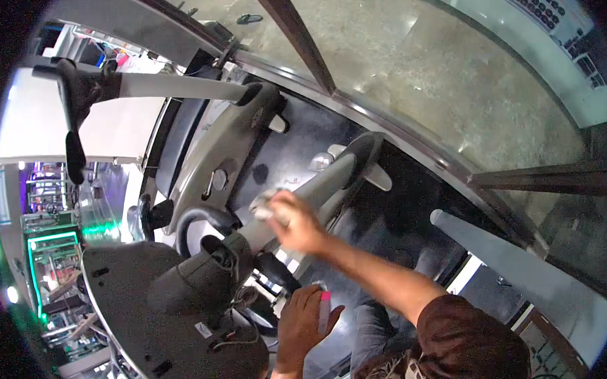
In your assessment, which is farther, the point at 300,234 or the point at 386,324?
the point at 386,324

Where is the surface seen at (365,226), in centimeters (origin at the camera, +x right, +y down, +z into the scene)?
(38.7, 23.0, 127.6)

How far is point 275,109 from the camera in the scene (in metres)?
1.425

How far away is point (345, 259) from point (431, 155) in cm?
102.2

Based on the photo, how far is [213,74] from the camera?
1416mm

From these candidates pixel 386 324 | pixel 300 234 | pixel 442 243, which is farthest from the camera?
pixel 442 243

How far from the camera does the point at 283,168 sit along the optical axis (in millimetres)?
1440

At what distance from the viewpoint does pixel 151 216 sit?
0.959 m

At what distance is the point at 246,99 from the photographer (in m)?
1.222

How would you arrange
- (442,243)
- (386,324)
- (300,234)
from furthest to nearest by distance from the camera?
(442,243) → (386,324) → (300,234)

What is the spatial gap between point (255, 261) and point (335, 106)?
106.1cm

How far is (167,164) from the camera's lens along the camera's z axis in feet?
4.898

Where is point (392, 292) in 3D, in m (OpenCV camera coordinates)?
(0.147, 0.173, 0.300)

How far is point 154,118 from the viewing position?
1327mm

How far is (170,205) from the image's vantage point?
1079 mm

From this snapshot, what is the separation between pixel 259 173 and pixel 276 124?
0.364 meters

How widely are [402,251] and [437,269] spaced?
0.293m

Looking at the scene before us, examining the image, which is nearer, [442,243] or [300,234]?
[300,234]

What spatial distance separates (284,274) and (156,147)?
174.6 cm

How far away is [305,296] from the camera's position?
1.073ft

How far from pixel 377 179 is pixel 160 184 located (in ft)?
5.610

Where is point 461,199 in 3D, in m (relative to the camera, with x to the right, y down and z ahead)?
(0.955, 0.057, 1.017)
